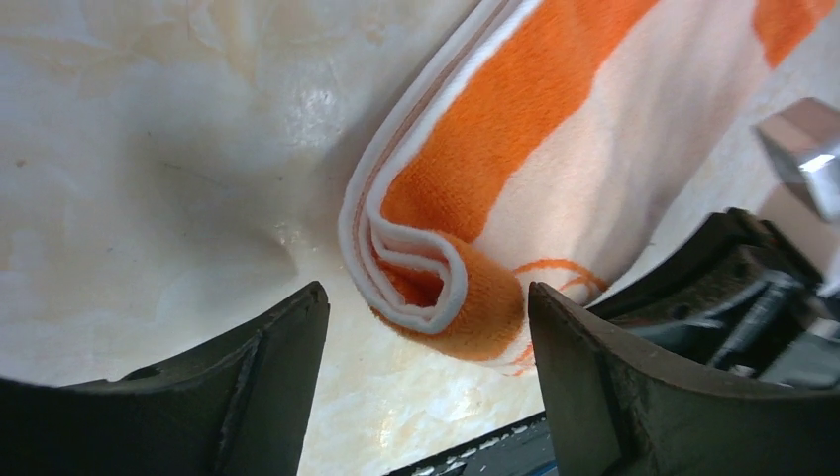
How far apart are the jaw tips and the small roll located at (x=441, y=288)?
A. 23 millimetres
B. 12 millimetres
B

